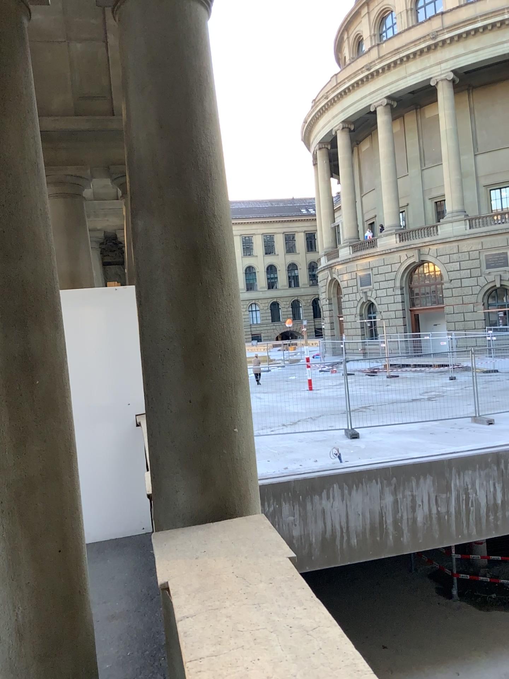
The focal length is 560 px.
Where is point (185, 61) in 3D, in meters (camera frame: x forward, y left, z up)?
(2.03, 0.24, 0.98)

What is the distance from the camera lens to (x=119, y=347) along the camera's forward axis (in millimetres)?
4797

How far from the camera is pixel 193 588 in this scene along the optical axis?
56.7 inches

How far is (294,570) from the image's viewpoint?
1547 mm

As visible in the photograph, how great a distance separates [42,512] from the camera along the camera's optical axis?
1.91m

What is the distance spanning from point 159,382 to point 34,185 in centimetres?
82

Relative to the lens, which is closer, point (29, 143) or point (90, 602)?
point (29, 143)

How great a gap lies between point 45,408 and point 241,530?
2.58 feet

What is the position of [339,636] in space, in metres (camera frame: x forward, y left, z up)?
(1.16, -0.18, -0.63)

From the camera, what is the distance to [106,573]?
3.96 m

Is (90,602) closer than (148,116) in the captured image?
No

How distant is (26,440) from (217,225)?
1.01 m

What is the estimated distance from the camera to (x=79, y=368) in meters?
4.75

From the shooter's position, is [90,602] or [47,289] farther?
[90,602]

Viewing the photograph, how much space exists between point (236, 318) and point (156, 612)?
220 cm

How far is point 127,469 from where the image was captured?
188 inches

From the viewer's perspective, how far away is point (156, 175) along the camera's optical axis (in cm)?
203

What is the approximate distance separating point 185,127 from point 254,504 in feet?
4.62

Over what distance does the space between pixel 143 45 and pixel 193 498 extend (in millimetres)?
1652

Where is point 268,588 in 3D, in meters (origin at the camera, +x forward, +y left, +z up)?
(1.40, -0.04, -0.64)

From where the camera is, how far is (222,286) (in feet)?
6.82
